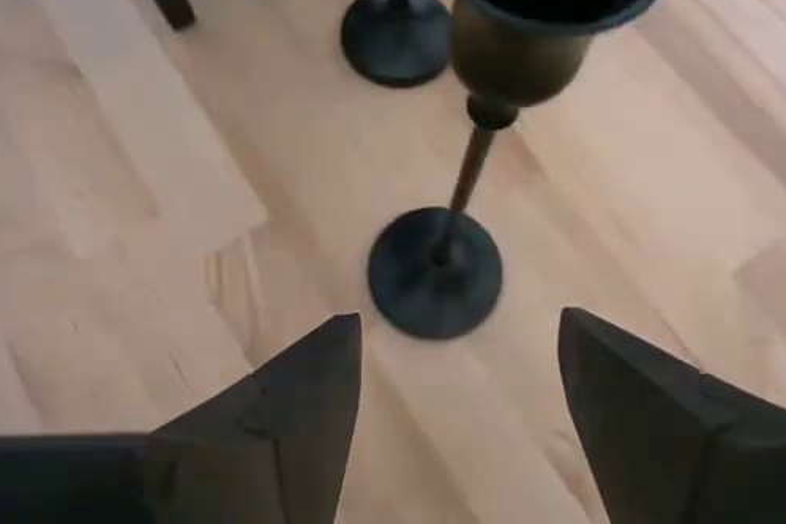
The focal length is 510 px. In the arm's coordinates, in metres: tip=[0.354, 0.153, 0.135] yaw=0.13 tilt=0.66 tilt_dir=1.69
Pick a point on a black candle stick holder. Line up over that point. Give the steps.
Black candle stick holder: pixel (538, 2)
Spot straight below the gripper: (434, 370)
Error right in the picture ~ 0.007 m
Error up in the picture ~ 0.040 m
Picture right, in the arm's axes = (cos(yaw), sin(yaw)) = (cos(0.13), sin(0.13)) = (0.992, 0.130)
Picture up, in the arm's axes = (-sin(yaw), cos(yaw)) = (-0.130, 0.992)
Move = error right * picture right + error up * picture up = 0.007 * (0.992, 0.130) + 0.040 * (-0.130, 0.992) = (0.002, 0.041) m
New position = tip + move = (0.354, 0.153) + (0.002, 0.041) = (0.356, 0.194) m
Distance to move = sqrt(0.002**2 + 0.041**2) = 0.041 m
Lined up before moving (within 0.02 m)? 0.041 >= 0.02, so no
